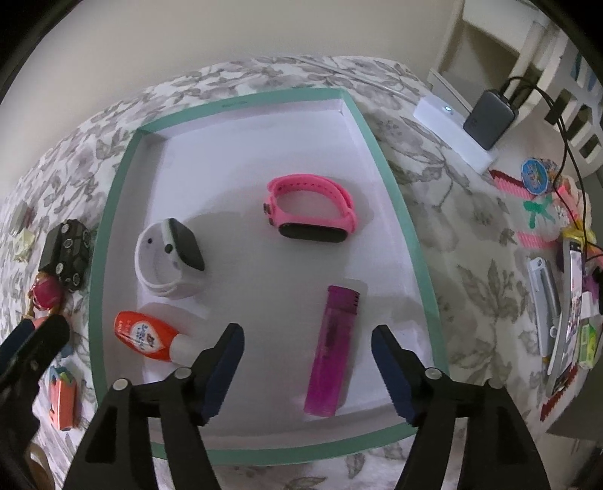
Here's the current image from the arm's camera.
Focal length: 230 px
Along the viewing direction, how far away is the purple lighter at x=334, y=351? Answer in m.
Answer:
0.127 m
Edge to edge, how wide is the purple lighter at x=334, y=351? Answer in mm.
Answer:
19 mm
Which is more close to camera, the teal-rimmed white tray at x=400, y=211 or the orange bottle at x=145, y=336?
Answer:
the orange bottle
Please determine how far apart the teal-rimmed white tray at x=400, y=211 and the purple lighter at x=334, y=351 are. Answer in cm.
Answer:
10.0 cm
